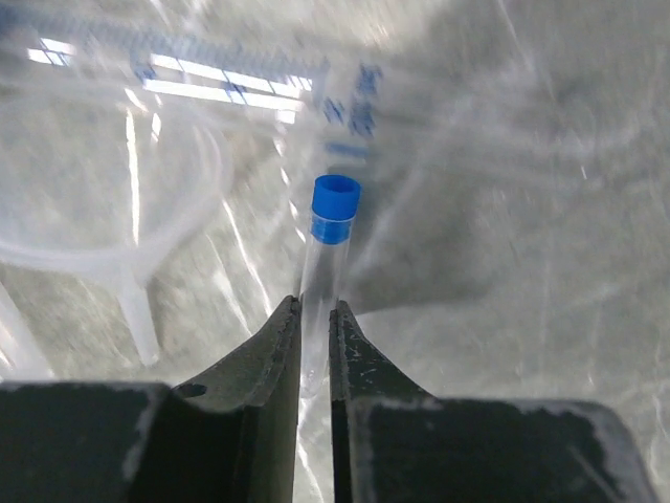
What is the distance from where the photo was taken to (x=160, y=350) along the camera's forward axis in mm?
182

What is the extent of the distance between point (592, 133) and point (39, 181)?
169 millimetres

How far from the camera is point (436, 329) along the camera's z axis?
0.149 m

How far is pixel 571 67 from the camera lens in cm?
10.4

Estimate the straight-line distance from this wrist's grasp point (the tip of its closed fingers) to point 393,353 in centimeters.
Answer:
3.2

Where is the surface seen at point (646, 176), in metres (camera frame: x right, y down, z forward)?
(0.078, -0.019, 0.112)

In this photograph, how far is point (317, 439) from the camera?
0.151ft

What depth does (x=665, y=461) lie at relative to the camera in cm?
15.7

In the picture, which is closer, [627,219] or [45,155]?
[627,219]

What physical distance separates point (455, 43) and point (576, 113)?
3.4cm

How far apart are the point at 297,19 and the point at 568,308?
0.112 m

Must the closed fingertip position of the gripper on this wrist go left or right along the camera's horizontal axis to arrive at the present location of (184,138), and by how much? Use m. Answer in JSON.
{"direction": "left", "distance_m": 0.039}

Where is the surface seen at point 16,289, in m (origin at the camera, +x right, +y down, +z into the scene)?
(-0.129, 0.016, 0.183)

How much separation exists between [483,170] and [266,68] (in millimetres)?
63

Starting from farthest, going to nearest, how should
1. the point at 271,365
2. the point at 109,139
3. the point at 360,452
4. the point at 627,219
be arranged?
the point at 109,139 > the point at 627,219 > the point at 271,365 > the point at 360,452

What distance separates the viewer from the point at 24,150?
148 mm

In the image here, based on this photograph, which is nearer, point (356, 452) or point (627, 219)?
point (356, 452)

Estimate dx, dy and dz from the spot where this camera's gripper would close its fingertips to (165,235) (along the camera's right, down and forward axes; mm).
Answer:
(-52, -24, 4)

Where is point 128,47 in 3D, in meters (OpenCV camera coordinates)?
(-0.057, -0.056, 0.123)

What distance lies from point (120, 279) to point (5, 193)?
0.159 ft

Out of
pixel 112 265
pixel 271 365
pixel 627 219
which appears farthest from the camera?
pixel 112 265

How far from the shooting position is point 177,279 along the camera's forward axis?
162mm

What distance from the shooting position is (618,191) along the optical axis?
115mm

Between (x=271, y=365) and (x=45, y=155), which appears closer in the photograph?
(x=271, y=365)

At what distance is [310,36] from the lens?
4.43 inches

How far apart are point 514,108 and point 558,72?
0.039 feet

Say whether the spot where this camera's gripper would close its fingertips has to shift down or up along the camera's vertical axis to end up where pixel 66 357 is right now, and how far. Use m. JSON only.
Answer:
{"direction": "down", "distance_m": 0.028}
